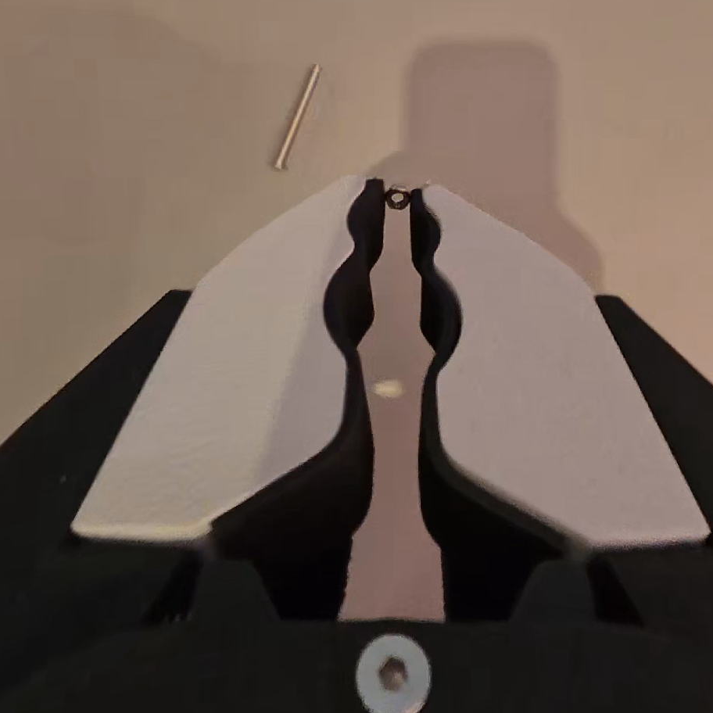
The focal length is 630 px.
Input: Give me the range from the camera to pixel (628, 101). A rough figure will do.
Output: 182 mm
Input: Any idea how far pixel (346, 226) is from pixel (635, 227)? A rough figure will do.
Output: 123 mm
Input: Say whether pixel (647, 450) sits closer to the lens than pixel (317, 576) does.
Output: yes
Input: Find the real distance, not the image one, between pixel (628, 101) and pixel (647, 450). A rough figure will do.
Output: 152 mm
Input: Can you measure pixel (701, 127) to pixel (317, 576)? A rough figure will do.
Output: 186 mm
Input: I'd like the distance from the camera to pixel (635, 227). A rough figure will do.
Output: 189 mm
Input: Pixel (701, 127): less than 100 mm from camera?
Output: no
